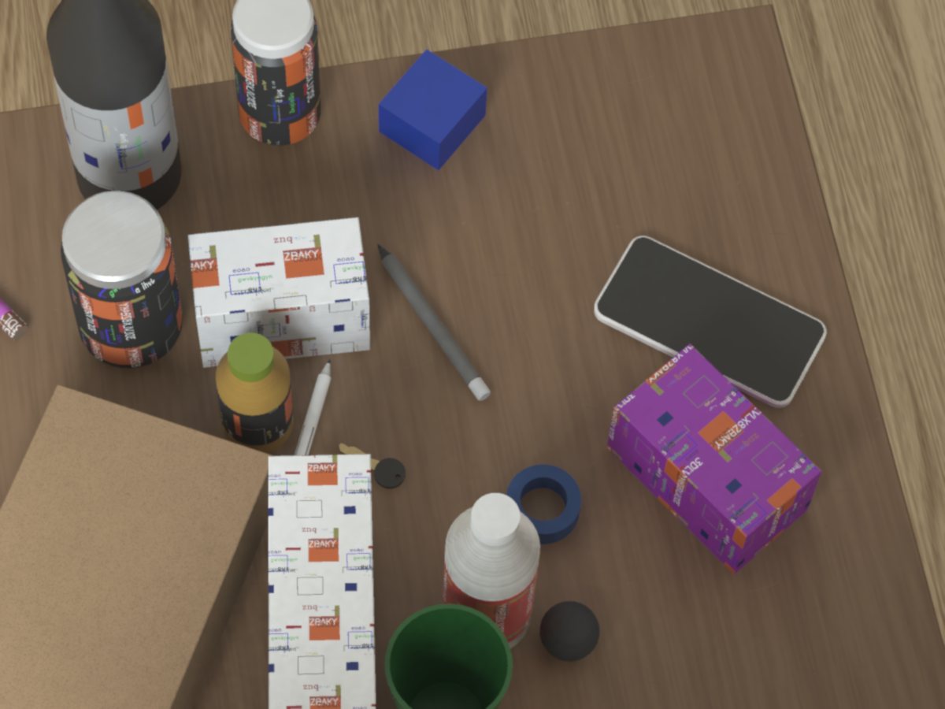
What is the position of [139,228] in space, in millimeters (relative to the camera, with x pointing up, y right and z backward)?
(83, -219, -1775)

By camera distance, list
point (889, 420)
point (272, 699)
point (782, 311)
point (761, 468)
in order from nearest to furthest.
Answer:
1. point (272, 699)
2. point (761, 468)
3. point (782, 311)
4. point (889, 420)

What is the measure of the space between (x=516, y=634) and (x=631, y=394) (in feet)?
0.58

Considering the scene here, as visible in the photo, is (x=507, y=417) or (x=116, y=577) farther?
(x=507, y=417)

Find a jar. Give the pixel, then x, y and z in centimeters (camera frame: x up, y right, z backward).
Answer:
[121, 279], at (4.9, -22.9, -176.0)

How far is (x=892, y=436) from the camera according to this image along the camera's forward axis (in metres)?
2.89

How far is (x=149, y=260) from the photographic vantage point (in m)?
1.76

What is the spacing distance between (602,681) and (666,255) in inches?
12.56

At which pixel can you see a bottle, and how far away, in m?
[254, 394], 1.779 m

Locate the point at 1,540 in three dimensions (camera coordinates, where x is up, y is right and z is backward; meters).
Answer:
(-0.120, -0.304, -1.746)

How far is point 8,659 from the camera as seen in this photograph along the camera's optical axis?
1.71 m

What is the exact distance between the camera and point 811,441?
1870 mm

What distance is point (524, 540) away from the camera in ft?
5.52

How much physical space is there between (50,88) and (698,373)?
141.9 cm

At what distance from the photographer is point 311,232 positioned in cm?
183.9

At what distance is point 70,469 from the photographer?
1.77m

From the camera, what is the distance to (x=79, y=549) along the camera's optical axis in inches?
68.68

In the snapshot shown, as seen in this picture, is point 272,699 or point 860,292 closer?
point 272,699

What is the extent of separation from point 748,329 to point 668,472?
0.494 ft
